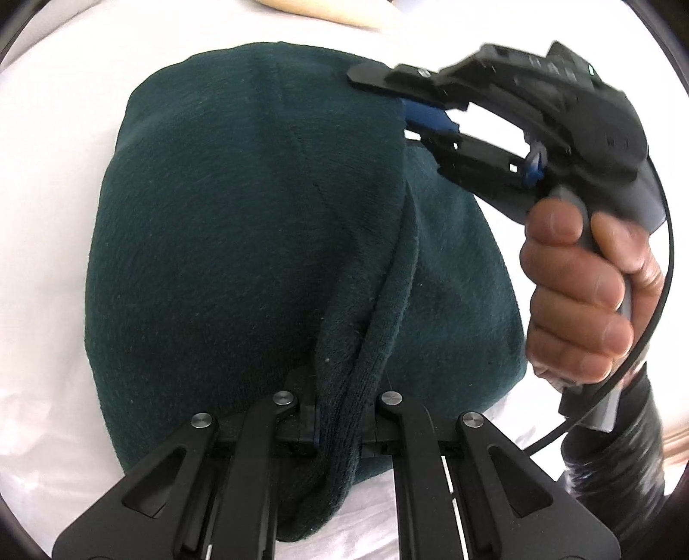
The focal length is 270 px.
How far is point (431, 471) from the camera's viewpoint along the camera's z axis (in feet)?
0.16

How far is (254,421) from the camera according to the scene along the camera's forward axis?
0.07m

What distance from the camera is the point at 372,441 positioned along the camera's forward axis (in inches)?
2.68

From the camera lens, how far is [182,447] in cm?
5.5

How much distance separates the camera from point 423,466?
0.05 m

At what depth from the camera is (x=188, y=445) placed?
55 millimetres
